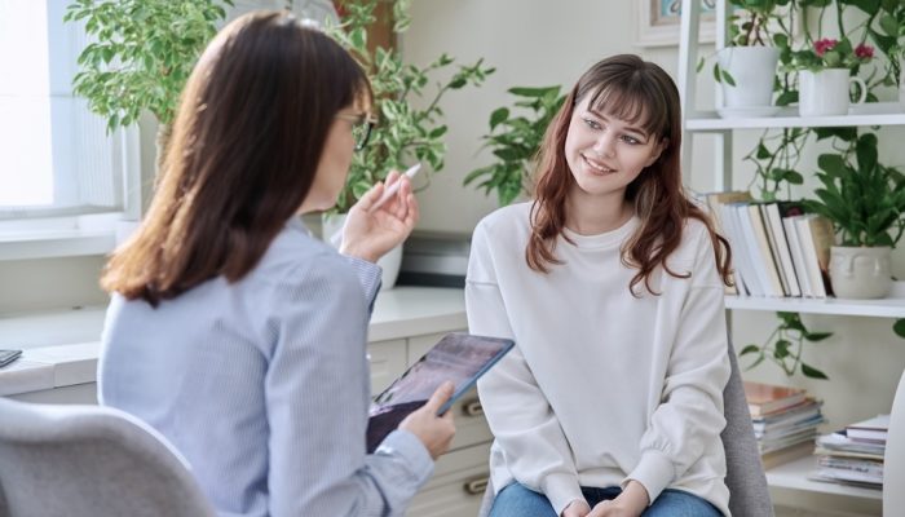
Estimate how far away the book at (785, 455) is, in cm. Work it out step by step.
Edge pixels: (762, 463), (814, 445)
Actual size ≈ 11.4 cm
Size in pixels = √((814 - 762)² + (463 - 445)²) = 55 px
Focal length ≈ 1260 px
Depth = focal length × actual size / size in pixels = 1260 × 11.4 / 55 = 261.2 cm
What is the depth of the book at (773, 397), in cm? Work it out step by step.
Edge pixels: (749, 412), (811, 396)
Actual size ≈ 13.1 cm
Size in pixels = √((811 - 749)² + (412 - 396)²) = 64 px
Depth = focal length × actual size / size in pixels = 1260 × 13.1 / 64 = 257.9 cm
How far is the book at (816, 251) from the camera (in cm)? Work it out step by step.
Edge pixels: (806, 214), (827, 296)
Actual size ≈ 16.8 cm
Size in pixels = √((827 - 806)² + (296 - 214)²) = 85 px
Depth = focal length × actual size / size in pixels = 1260 × 16.8 / 85 = 249.0 cm
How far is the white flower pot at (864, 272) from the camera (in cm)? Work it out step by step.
Edge pixels: (828, 272), (890, 272)
Actual size ≈ 12.2 cm
Size in pixels = 890 - 828 = 62 px
Depth = focal length × actual size / size in pixels = 1260 × 12.2 / 62 = 247.9 cm
